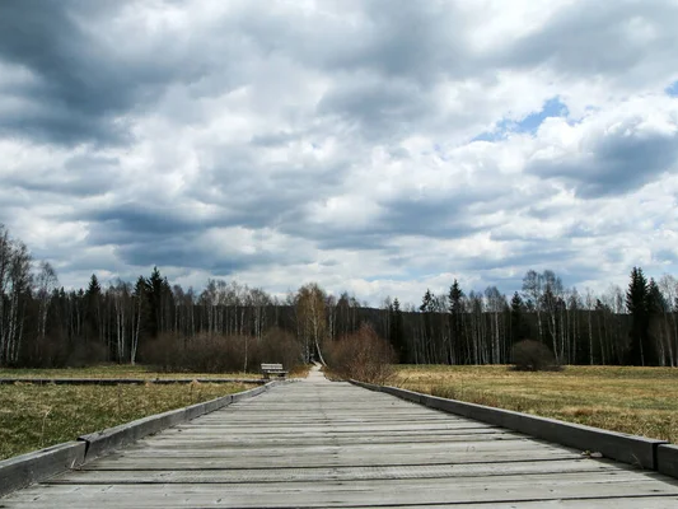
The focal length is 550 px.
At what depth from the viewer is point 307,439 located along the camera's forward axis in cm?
584

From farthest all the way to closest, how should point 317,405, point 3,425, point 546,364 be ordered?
point 546,364 > point 317,405 > point 3,425

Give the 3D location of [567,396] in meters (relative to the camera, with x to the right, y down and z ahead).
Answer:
(8.78, 5.45, 21.50)

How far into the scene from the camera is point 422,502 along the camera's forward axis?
10.2 ft

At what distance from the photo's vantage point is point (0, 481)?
10.3ft

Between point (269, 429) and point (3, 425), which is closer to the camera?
point (269, 429)

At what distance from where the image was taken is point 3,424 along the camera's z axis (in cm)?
852

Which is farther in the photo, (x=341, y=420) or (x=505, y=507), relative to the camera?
(x=341, y=420)

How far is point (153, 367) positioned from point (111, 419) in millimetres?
44190

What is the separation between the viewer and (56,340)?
1964 inches

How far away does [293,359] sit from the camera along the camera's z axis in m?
48.3

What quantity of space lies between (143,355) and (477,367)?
122ft

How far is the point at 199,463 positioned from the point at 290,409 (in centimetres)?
620

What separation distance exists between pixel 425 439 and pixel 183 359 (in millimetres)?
43600

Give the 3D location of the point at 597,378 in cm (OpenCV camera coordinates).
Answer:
(1977, 951, 4300)

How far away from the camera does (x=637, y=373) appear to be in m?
50.0

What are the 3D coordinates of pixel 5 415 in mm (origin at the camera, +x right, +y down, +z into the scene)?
(-5976, 2887, 9752)

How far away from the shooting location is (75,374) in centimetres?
3441

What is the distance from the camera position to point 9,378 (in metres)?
25.3

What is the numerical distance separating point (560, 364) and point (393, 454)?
2293 inches

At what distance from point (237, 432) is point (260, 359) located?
40.2 metres

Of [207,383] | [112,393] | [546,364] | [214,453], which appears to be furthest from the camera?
[546,364]

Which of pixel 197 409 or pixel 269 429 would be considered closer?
pixel 269 429
